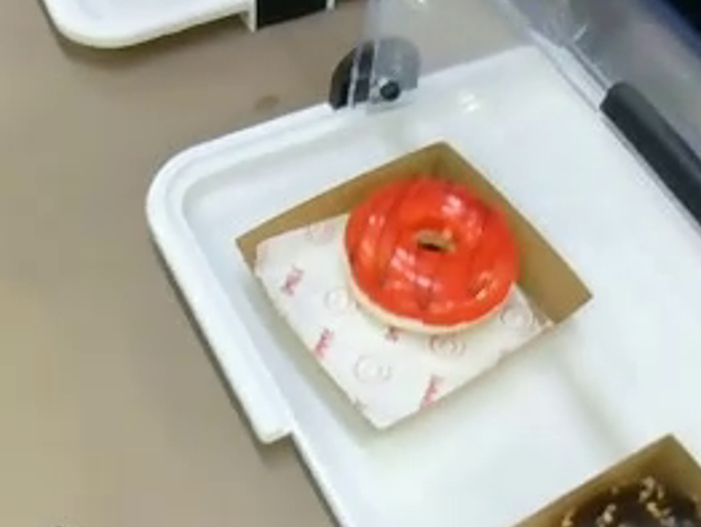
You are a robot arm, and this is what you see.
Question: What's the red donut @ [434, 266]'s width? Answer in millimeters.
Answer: 88 millimeters.

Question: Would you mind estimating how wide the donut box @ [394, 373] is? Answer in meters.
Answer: 0.138 meters.

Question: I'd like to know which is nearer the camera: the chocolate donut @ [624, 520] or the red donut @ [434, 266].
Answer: The chocolate donut.

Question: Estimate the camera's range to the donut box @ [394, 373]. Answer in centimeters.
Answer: 48.8 centimeters.

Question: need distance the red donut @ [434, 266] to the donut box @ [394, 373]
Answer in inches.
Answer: 2.3 inches.

